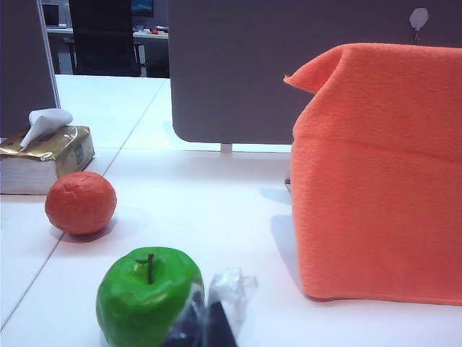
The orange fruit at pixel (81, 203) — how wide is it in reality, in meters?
roughly 0.071 m
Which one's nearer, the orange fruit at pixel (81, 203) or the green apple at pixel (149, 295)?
Looks like the green apple.
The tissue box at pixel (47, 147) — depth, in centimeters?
Approximately 46.3 cm.
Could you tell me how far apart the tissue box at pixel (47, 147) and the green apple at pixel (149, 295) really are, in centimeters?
Roughly 33.8 cm.
